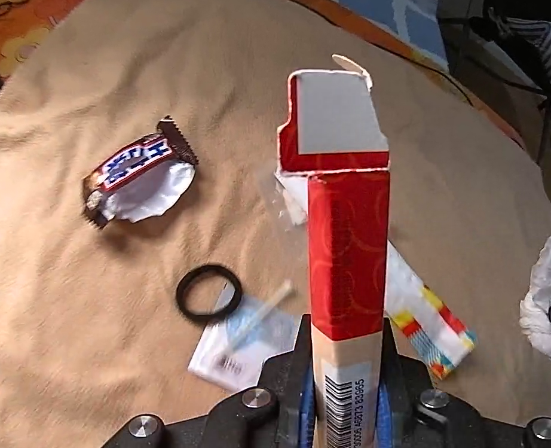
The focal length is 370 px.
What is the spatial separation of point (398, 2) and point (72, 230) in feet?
2.331

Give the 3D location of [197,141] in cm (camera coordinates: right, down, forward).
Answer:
(-5.8, -5.9, 26.1)

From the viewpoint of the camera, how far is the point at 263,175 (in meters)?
0.271

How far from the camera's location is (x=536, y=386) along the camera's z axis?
288 millimetres

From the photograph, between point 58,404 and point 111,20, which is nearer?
point 58,404

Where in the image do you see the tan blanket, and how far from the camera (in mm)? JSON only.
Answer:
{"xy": [42, 334], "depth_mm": 174}

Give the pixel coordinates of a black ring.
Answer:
(209, 290)

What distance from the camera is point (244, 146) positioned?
275 millimetres

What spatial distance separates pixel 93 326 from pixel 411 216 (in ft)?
0.876

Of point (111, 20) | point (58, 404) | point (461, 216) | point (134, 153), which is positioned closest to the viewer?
point (58, 404)

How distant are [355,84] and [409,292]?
225 millimetres

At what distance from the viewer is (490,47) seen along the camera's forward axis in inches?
61.59

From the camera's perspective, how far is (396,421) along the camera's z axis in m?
0.067

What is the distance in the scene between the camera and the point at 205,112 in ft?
0.897

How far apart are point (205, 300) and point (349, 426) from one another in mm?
151

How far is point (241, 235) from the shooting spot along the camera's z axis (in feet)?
0.806

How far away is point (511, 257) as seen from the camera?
354mm

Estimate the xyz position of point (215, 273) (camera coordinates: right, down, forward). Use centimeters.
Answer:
(-3.8, 3.0, 22.6)

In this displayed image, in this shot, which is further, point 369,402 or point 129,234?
point 129,234

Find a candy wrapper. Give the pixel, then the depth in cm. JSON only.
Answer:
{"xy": [139, 172], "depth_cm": 21.3}
